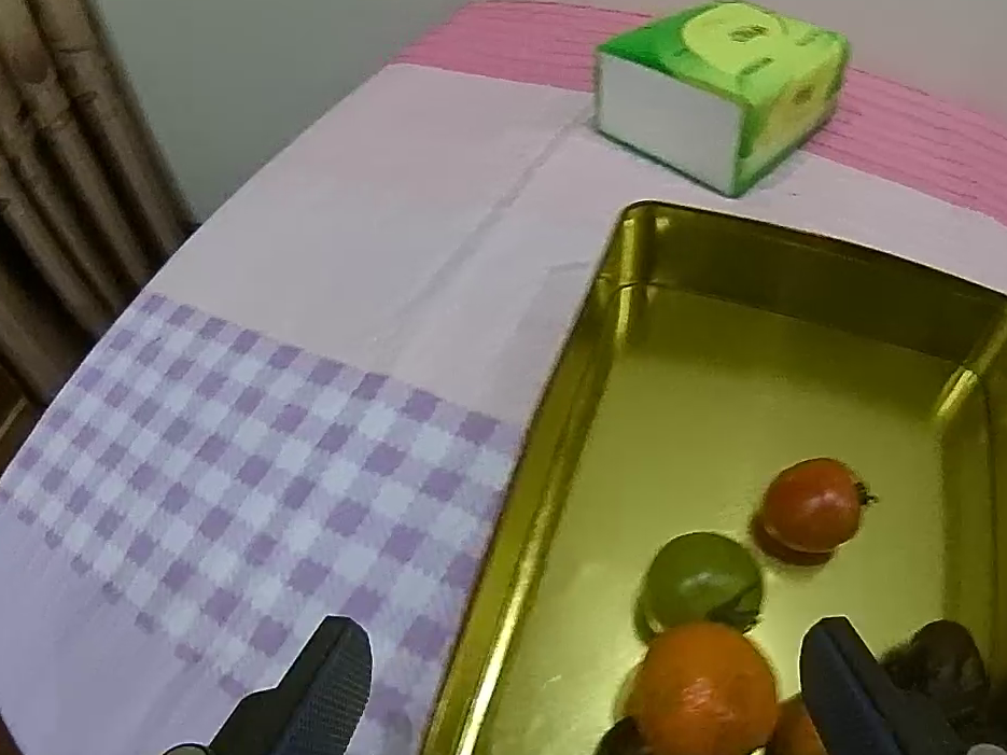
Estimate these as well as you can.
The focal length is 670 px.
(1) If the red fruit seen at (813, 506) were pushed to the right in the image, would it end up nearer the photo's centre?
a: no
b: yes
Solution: a: no
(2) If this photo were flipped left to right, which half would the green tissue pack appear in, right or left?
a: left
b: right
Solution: a: left
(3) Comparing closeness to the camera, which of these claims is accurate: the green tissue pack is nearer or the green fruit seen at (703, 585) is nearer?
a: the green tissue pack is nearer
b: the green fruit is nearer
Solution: b: the green fruit is nearer
